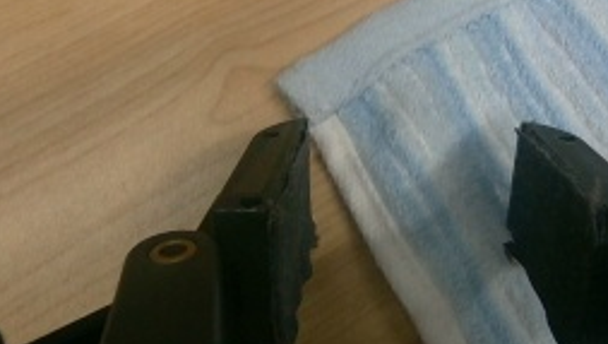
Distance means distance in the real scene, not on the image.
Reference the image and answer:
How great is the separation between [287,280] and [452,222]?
4.8 centimetres

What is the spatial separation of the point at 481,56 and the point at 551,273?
59 millimetres

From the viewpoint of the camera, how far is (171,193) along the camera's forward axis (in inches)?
4.50

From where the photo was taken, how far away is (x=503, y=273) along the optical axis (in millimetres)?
100

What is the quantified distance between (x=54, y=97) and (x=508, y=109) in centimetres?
10.2

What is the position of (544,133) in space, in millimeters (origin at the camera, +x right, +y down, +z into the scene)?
(42, -7, 86)

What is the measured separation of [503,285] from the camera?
0.331 ft

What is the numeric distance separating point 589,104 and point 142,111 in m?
0.10

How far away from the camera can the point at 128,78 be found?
120 millimetres

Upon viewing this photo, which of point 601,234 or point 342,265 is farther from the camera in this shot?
point 342,265

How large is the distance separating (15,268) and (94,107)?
0.04m

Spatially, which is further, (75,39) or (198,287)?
(75,39)

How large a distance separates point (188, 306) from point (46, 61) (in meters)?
0.08

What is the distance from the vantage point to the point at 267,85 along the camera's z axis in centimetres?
11.9

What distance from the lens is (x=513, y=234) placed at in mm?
96

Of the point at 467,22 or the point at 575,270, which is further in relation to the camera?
the point at 467,22

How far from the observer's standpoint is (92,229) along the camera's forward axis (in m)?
0.11

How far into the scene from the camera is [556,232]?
0.253 ft

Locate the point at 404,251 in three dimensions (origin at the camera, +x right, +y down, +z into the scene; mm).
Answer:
(22, 17, 109)

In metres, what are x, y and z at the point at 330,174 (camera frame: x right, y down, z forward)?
(0.006, 0.000, 0.114)

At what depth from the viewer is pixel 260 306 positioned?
0.07 m
